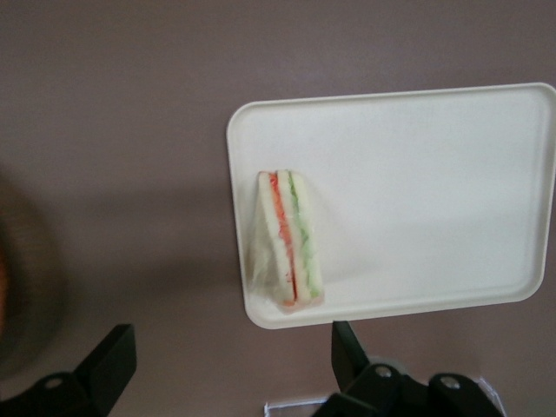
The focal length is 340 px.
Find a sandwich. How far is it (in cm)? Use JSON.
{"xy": [289, 241], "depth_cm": 36.3}
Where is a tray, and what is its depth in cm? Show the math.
Location: (418, 182)
Endpoints: (389, 93), (405, 314)
Span in pixels = √((405 - 389)² + (314 - 93)²) = 222 px
True span ≈ 27.4 cm
Distance from the camera = focal length × true span / span in pixels = 340 × 27.4 / 222 = 42.0 cm
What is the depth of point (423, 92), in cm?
37.5
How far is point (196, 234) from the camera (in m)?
0.393
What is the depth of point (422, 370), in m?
0.456
